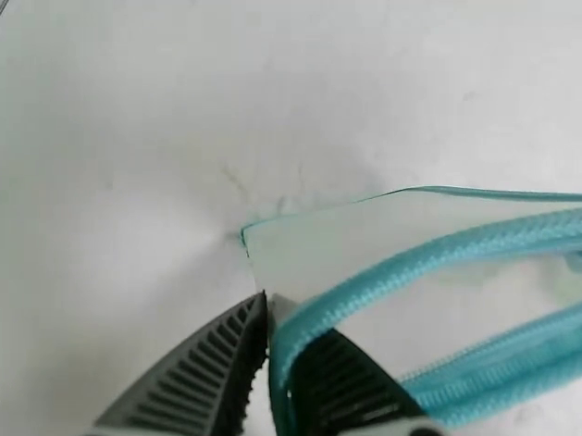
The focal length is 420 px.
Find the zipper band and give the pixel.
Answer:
[411, 275]

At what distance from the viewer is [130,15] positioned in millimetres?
326

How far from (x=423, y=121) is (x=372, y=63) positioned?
2.37 inches

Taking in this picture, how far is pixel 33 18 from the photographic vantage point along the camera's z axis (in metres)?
0.325

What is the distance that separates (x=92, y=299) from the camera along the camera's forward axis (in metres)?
0.290

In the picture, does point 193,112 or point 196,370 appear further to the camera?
point 193,112

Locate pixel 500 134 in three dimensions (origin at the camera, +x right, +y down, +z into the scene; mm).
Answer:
(159, -63, 319)

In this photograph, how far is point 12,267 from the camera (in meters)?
0.293

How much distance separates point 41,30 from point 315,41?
213 millimetres

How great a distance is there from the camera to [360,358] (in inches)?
3.95

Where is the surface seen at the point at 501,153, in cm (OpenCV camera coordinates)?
(15.9, -4.9, 31.7)

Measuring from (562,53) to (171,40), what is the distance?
30.6 centimetres

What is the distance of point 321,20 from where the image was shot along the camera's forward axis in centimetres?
33.1

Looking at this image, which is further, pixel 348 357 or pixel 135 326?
pixel 135 326

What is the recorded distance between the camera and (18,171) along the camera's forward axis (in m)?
0.304

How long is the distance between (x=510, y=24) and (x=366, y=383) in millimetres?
346

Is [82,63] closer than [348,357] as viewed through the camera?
No

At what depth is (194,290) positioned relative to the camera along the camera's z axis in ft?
0.965
